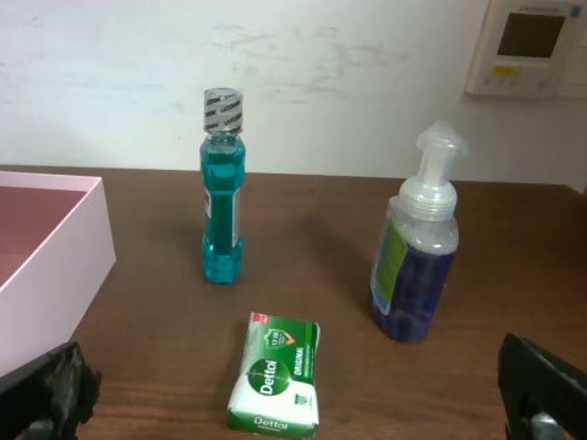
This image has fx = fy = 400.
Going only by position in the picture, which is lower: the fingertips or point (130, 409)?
Point (130, 409)
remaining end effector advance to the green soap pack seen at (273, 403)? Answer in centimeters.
10.2 centimeters
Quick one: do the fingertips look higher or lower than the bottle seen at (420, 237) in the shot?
Lower
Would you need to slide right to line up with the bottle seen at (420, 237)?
Yep
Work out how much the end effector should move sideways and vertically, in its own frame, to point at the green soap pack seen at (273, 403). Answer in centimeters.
Left: 0.3 centimeters and down: 13.3 centimeters
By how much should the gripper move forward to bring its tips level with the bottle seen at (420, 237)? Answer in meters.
0.192 meters
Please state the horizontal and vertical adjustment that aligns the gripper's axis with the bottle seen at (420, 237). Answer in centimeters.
Right: 10.6 centimeters and down: 6.4 centimeters
